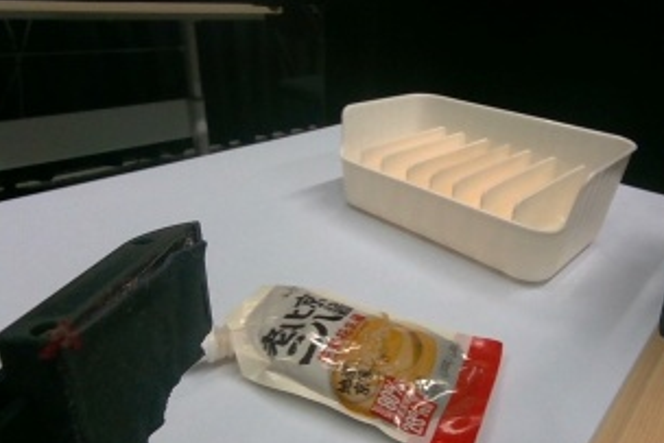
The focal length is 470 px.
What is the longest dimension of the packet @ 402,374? Approximately 6.0in
